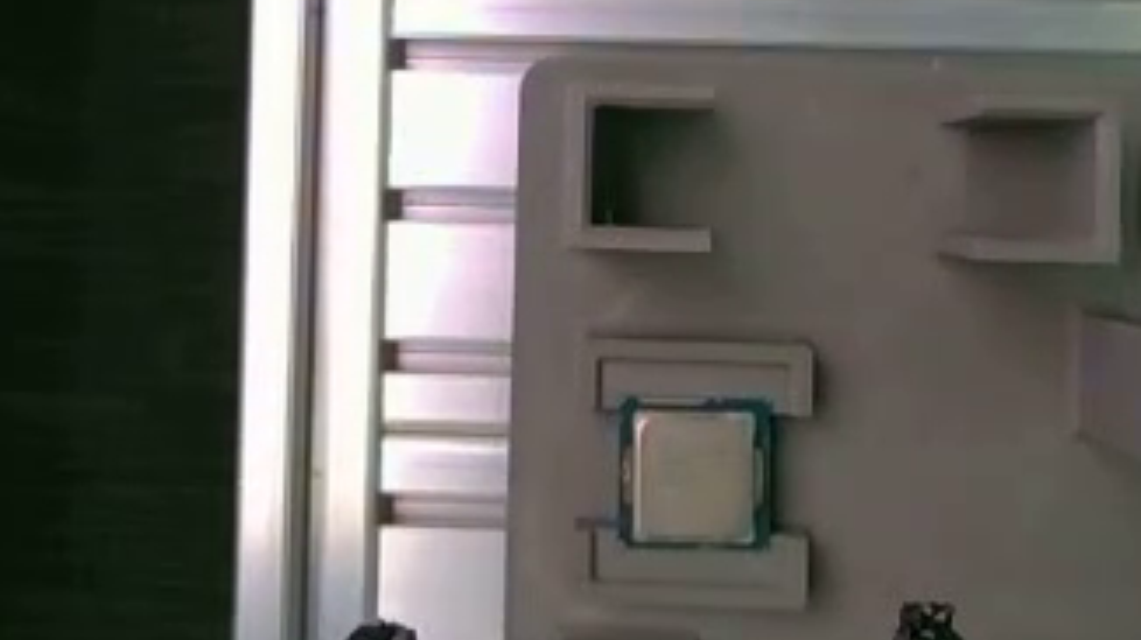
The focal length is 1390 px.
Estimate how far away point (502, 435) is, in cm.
36.3
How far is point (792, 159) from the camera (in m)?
0.358
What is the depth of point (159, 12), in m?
1.230
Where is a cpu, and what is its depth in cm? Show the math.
Position in the image: (691, 473)
Edge pixels: (621, 475), (771, 475)
Apparent span = 771 - 621 = 150 px
True span ≈ 3.7 cm
Depth = focal length · true span / apparent span = 1390 · 3.7 / 150 = 34.3 cm
